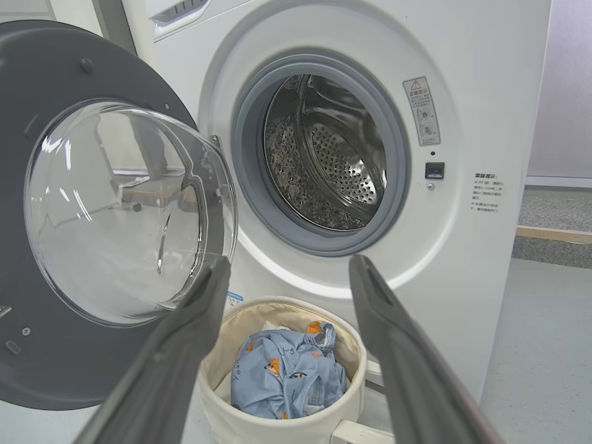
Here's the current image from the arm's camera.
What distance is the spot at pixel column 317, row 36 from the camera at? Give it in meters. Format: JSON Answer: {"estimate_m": 0.380}
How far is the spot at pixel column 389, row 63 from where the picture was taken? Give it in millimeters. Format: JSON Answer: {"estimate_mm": 349}
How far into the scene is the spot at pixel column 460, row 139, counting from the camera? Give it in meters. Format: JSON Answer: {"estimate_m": 0.328}
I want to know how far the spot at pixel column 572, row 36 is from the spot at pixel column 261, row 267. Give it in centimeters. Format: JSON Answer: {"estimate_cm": 105.5}
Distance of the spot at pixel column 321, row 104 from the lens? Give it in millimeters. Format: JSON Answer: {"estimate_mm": 742}
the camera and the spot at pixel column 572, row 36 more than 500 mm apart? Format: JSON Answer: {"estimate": true}
